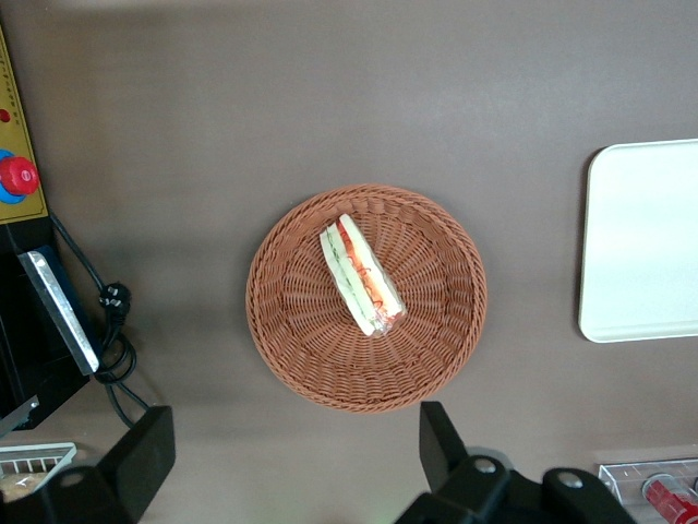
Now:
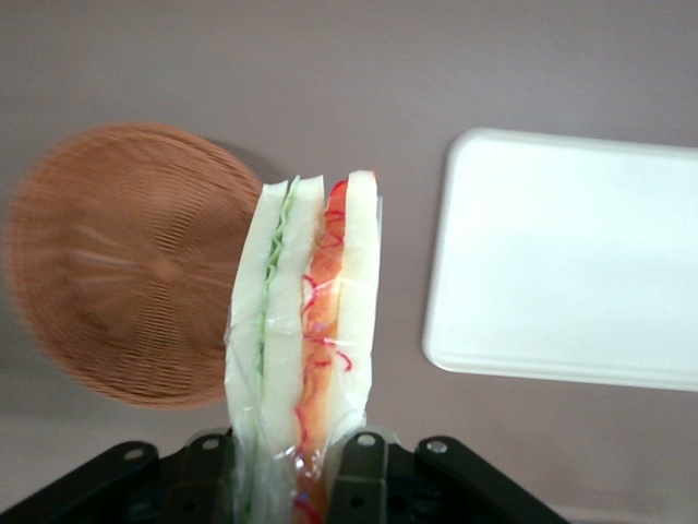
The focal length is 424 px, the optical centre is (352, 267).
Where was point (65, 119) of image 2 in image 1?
[274, 188]
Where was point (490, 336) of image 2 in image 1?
[633, 309]
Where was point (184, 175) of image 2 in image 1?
[378, 218]
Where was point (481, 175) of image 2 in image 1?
[615, 179]
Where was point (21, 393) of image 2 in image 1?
[246, 416]
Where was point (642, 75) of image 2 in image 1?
out of view
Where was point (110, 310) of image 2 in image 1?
[321, 337]
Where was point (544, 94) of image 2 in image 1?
[662, 105]
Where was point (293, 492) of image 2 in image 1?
out of view
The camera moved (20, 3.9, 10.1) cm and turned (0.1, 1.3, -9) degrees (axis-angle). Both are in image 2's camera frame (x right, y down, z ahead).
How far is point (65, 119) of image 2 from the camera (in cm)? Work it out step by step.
Same point in image 1: (274, 188)
Lens distortion: small
With the camera's turn undone = (274, 188) rotated by (-0.1, -1.3, 9) degrees = (277, 176)
Disparity in x = 277 - 65 = 212 px
Pixels from centre = 277 - 352 = -75 px
Depth = (focal length · move right - pixels from centre · move ahead) / disparity = (424 · 20 - (-75) · 10.1) / 212 = (8480 - (-757.5)) / 212 = 9237.5 / 212 = 43.6 cm
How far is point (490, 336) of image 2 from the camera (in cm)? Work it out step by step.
Same point in image 1: (633, 309)
Lens distortion: small
With the camera's turn undone = (633, 309) rotated by (-0.1, -1.3, 9) degrees = (610, 351)
Disparity in x = 610 - 490 = 120 px
Pixels from centre = 610 - 352 = 258 px
Depth = (focal length · move right - pixels from centre · move ahead) / disparity = (424 · 20 - 258 · 10.1) / 120 = (8480 - 2605.8) / 120 = 5874.2 / 120 = 49.0 cm
